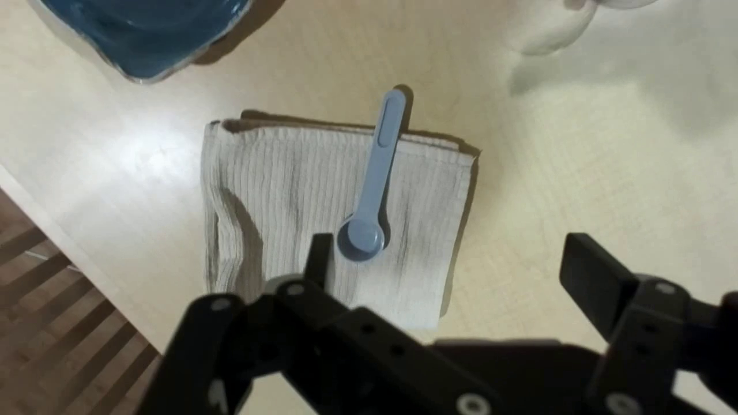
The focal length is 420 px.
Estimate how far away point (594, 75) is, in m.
0.344
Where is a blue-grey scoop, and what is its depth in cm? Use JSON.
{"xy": [377, 170], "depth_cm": 34.5}
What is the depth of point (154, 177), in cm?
36.8
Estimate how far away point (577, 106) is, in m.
0.352
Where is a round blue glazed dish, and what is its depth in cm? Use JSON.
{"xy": [150, 31], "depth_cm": 31.5}
